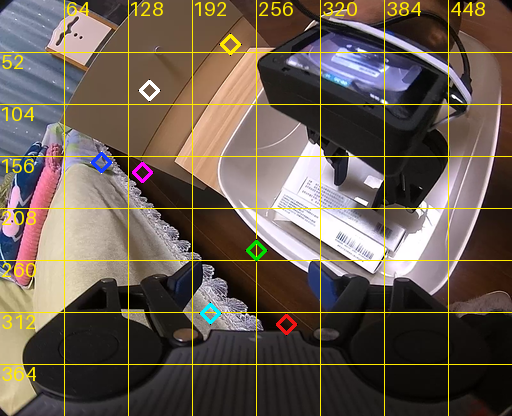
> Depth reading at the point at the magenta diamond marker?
104.8 cm
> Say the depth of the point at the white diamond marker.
38.7 cm
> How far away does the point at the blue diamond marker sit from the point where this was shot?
81.8 cm
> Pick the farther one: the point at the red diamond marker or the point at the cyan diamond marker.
The point at the red diamond marker
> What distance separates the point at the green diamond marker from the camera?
57.8 cm
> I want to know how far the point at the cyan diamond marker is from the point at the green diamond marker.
25.0 cm
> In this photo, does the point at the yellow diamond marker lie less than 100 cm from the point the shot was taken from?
Yes
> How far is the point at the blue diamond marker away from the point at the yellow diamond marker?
70.4 cm
